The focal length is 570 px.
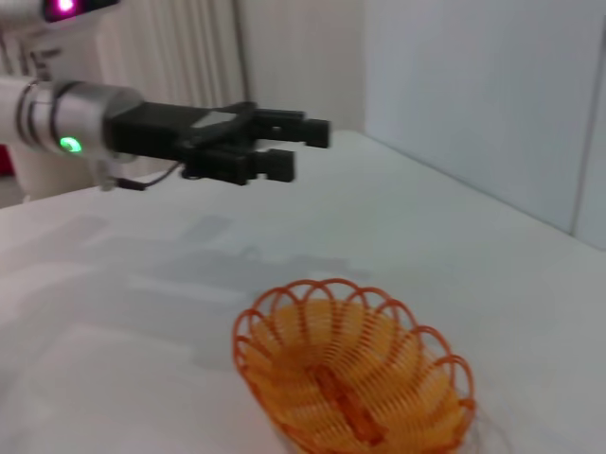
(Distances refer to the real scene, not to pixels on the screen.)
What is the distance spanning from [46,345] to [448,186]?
0.452 m

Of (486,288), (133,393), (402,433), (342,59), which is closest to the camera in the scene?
(402,433)

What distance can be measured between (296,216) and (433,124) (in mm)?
211

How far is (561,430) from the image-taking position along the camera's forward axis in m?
0.349

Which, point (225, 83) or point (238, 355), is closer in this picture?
point (238, 355)

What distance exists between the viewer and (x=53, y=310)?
0.518 meters

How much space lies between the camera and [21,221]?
2.301ft

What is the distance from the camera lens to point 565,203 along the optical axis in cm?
55.1

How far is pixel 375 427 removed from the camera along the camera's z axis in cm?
35.6

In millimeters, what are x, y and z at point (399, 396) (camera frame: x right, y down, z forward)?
(59, 109, 372)

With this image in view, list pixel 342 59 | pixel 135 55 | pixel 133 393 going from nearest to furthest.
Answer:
pixel 133 393, pixel 342 59, pixel 135 55

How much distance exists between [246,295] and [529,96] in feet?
1.087

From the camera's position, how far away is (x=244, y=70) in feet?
5.327

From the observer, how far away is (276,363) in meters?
0.405

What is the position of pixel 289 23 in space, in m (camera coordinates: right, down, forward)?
(-0.041, -0.443, 1.247)

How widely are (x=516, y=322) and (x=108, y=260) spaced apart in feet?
1.302

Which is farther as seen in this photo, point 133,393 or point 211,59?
point 211,59

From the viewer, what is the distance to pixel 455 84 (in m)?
0.649

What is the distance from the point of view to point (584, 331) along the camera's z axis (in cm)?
42.7

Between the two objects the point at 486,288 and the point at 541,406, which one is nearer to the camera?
the point at 541,406

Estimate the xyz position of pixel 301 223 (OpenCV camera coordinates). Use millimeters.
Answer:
(-7, -4, 624)

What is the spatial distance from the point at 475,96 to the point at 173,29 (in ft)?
3.670

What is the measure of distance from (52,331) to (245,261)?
0.180m
